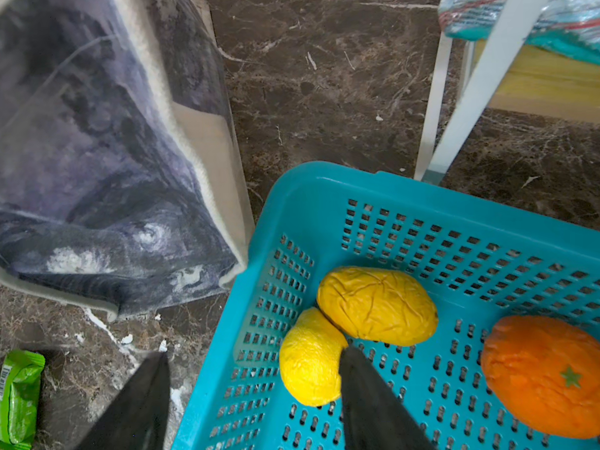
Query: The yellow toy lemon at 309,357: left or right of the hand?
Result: right
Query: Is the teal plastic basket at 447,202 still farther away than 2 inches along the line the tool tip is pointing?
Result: Yes.
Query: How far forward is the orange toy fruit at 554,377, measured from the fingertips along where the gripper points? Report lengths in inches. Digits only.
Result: 2.4
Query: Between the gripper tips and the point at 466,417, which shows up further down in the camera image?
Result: The point at 466,417.
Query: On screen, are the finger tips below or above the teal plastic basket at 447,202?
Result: Below.
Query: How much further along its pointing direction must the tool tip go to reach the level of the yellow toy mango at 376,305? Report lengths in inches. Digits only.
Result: 4.1
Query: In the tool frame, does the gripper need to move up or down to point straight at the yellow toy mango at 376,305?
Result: down
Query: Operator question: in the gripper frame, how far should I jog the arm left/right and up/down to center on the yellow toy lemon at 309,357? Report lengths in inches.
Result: 1.6 to the right, 4.7 down
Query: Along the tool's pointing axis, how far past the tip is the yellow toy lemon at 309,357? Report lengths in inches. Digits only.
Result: 3.6
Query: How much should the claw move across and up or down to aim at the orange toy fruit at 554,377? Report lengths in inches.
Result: 7.1 to the right, 3.9 down
